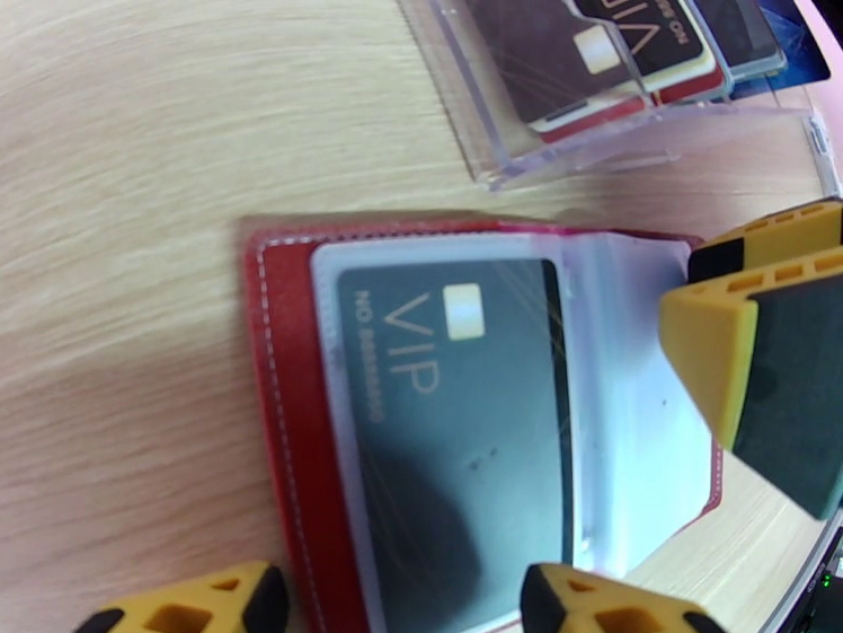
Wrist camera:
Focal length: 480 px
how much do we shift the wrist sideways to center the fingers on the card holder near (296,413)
Left 2.1 centimeters.
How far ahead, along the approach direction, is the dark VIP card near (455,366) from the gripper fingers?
2.7 centimeters.
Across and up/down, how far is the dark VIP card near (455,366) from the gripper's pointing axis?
Right 1.0 centimeters and up 3.7 centimeters.
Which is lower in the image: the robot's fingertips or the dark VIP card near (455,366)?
The robot's fingertips.
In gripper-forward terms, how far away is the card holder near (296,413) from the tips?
1.5 centimeters.
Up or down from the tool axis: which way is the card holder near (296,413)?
Up.
